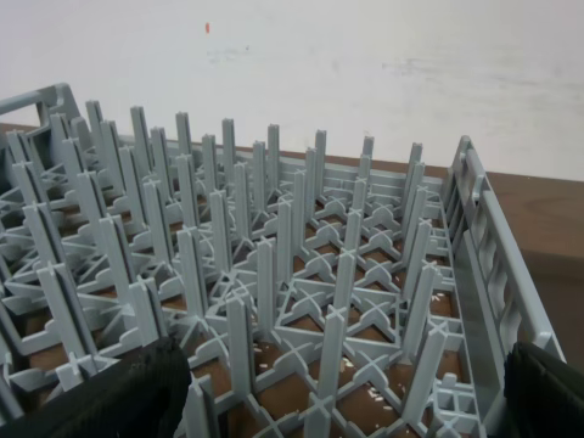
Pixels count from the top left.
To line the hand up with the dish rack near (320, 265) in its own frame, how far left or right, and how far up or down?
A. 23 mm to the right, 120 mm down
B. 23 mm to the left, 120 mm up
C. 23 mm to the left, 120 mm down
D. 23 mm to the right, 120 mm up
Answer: C
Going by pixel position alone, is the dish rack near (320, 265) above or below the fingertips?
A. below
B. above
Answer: B
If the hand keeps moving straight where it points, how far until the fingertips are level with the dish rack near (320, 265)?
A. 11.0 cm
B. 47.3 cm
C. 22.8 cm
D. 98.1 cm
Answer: C
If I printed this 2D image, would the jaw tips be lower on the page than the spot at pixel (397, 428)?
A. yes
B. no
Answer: B
